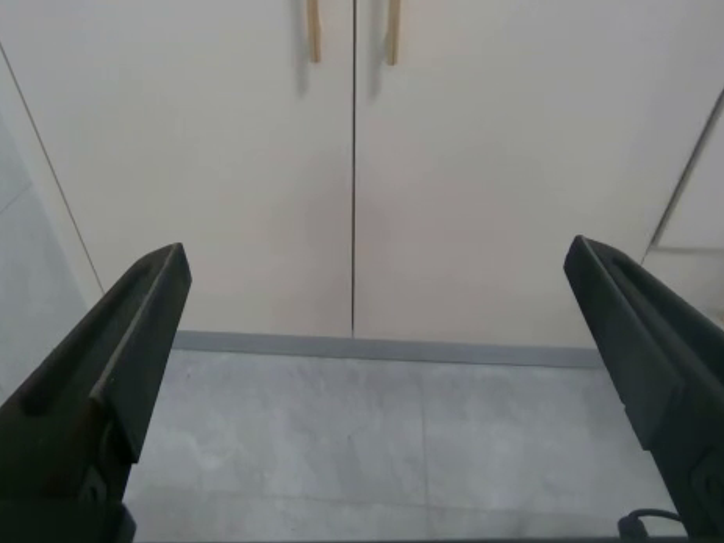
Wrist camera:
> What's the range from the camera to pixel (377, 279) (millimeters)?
783 mm
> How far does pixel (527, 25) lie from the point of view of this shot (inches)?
21.2 in
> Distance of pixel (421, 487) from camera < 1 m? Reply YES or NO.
YES
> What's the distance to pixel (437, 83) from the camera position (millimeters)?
581 mm
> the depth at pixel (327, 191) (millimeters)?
681 mm
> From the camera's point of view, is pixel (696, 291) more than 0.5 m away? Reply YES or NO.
YES
